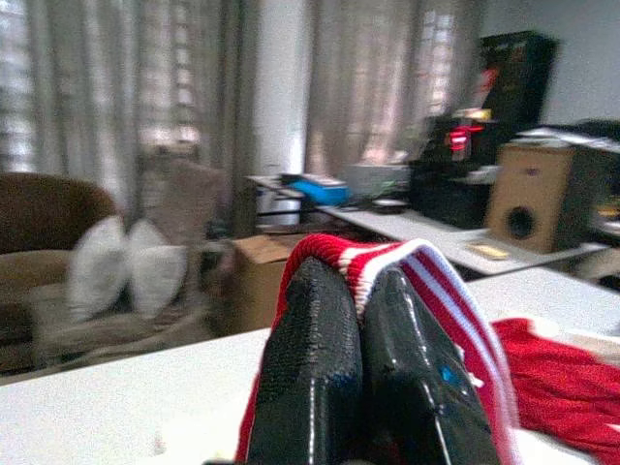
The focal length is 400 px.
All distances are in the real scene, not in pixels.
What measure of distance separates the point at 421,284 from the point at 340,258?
0.03 meters

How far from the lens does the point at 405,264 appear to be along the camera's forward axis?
0.308 ft

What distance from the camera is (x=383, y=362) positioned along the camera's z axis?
6.0 cm

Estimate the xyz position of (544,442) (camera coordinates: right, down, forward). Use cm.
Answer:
(27.8, 24.7, 46.5)

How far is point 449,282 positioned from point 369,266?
0.05 meters

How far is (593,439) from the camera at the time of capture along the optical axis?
0.45m

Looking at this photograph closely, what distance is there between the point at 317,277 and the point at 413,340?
0.067 feet

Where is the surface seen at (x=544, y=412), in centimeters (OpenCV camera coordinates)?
(29.3, 22.3, 49.0)

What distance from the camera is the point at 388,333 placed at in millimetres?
64

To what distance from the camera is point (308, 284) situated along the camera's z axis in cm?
7.2

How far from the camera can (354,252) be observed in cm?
8.3

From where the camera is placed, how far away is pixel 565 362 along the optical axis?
1.880 ft

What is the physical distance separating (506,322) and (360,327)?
0.71m

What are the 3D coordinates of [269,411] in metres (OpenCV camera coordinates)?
(-0.006, 0.026, 0.058)

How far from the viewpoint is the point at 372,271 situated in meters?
0.08

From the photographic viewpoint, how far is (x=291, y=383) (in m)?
0.06
